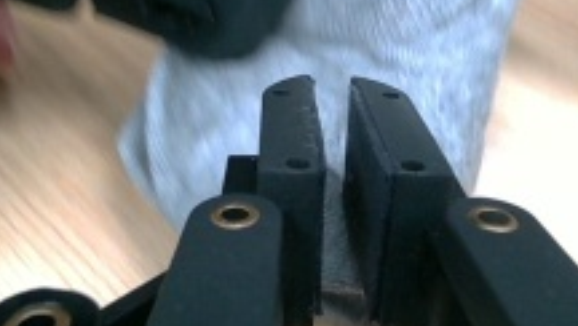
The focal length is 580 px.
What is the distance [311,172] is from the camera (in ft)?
0.25

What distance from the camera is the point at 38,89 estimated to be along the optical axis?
0.509ft

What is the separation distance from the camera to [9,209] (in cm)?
13.8

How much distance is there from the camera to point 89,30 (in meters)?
0.16

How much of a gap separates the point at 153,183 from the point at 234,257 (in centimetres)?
5.0

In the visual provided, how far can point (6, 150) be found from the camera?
14.6 centimetres

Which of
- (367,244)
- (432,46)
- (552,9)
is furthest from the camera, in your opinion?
(552,9)

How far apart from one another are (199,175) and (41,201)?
0.181 feet

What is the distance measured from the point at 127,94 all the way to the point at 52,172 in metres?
0.03

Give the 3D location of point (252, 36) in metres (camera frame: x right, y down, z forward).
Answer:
(-0.007, -0.025, 0.113)

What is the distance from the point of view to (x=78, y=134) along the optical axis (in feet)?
0.48

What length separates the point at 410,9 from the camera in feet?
0.33

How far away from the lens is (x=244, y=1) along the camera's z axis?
0.346ft

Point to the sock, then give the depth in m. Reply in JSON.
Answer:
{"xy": [418, 28], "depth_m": 0.104}

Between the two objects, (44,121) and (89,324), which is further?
(44,121)

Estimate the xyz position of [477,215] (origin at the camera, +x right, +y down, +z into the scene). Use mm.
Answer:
(23, 6, 71)

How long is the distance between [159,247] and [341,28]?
0.208 feet

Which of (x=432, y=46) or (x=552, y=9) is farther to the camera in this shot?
(x=552, y=9)
